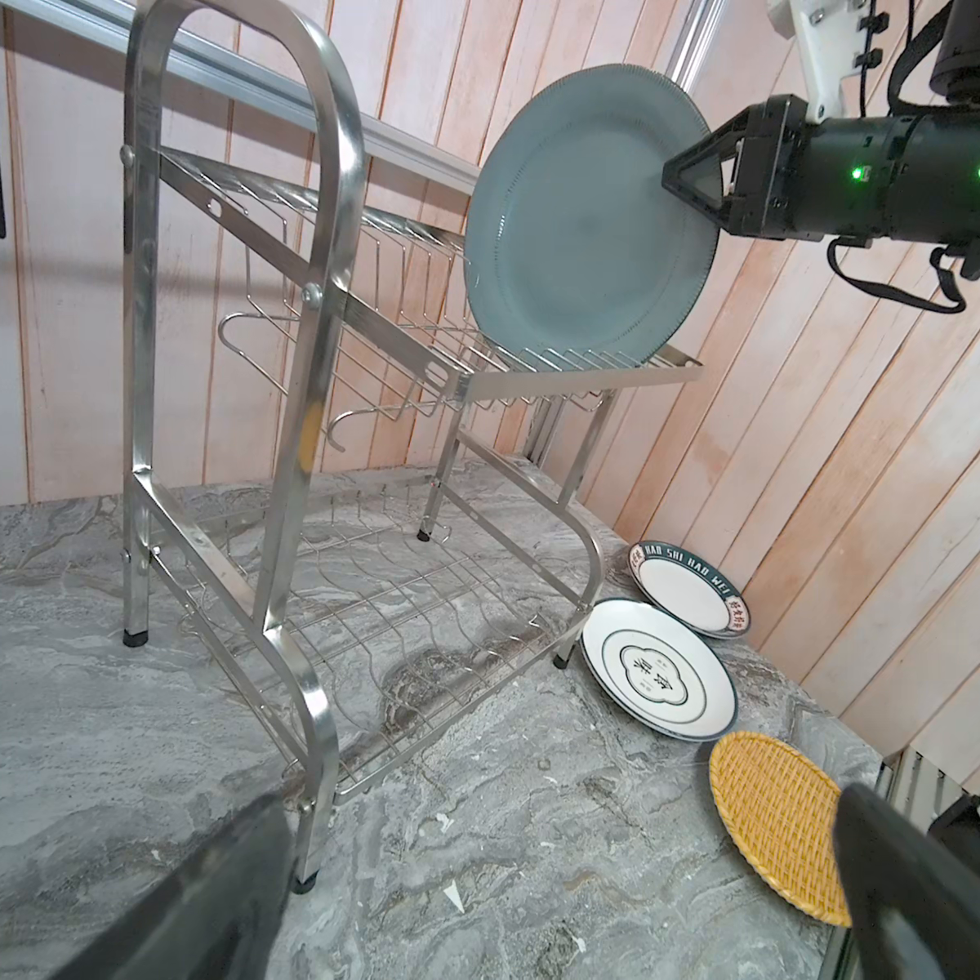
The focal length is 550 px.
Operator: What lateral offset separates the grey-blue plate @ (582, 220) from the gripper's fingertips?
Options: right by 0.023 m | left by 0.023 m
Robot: right by 0.023 m
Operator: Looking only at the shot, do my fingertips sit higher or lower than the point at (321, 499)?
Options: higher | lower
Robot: lower
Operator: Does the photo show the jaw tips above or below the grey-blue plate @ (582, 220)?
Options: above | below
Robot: below
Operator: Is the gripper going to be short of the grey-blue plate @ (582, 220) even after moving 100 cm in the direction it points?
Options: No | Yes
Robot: No
